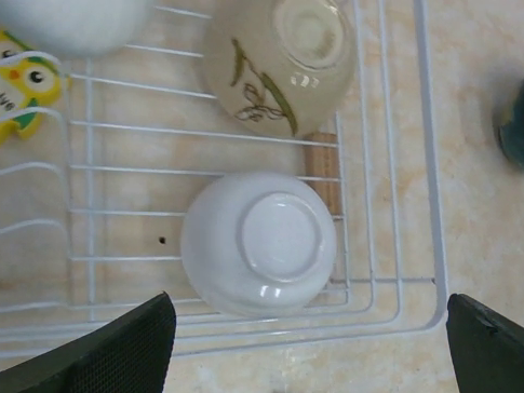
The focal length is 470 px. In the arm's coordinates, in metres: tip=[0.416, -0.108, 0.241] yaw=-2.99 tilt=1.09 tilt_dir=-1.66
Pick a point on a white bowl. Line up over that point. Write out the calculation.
White bowl: pixel (257, 241)
Spot straight below the gripper: (186, 317)
Error right in the picture ≈ 0.027 m
Error up in the picture ≈ 0.046 m
Picture right, in the arm's axes = (cos(yaw), sin(yaw)) = (cos(-2.99), sin(-2.99)) = (-0.989, -0.151)
Picture up, in the arm's axes = (-sin(yaw), cos(yaw)) = (0.151, -0.989)
Move = error right × picture right + error up × picture up = 0.027 × (-0.989, -0.151) + 0.046 × (0.151, -0.989) = (-0.020, -0.050) m
Target = tip + move = (0.416, -0.108) + (-0.020, -0.050) = (0.396, -0.158) m
Distance to move = √((-0.020)² + (-0.050)²) = 0.054 m
Lined up already (within 0.02 m)? 0.054 ≥ 0.02, so no
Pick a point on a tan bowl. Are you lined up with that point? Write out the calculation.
Tan bowl: pixel (279, 36)
Spot straight below the gripper: (186, 317)
Error right in the picture ≈ 0.032 m
Error up in the picture ≈ 0.179 m
Picture right, in the arm's axes = (cos(yaw), sin(yaw)) = (cos(-2.99), sin(-2.99)) = (-0.989, -0.151)
Picture up, in the arm's axes = (-sin(yaw), cos(yaw)) = (0.151, -0.989)
Move = error right × picture right + error up × picture up = 0.032 × (-0.989, -0.151) + 0.179 × (0.151, -0.989) = (-0.005, -0.182) m
Target = tip + move = (0.416, -0.108) + (-0.005, -0.182) = (0.411, -0.290) m
Distance to move = √((-0.005)² + (-0.182)²) = 0.182 m
Lined up (within 0.02 m)? 0.182 ≥ 0.02, so no
